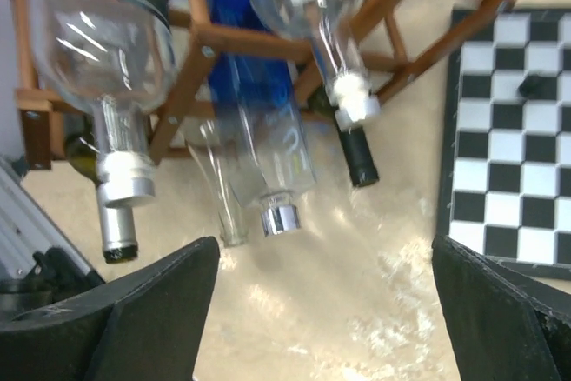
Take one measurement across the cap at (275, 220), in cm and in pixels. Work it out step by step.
Actual size ≈ 3.0 cm
Opposite edges: (263, 223), (298, 216)
Apparent size = sqrt((298 - 263)^2 + (223 - 216)^2) = 36 px
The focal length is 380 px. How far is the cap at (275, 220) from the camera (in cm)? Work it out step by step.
Depth = focal length * actual size / apparent size = 380 * 3.0 / 36 = 31.7 cm
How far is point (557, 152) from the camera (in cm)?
40.6
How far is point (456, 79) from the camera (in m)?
0.443
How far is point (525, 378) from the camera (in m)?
0.081
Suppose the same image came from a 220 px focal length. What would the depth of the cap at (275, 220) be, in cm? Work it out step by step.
Depth = focal length * actual size / apparent size = 220 * 3.0 / 36 = 18.3 cm
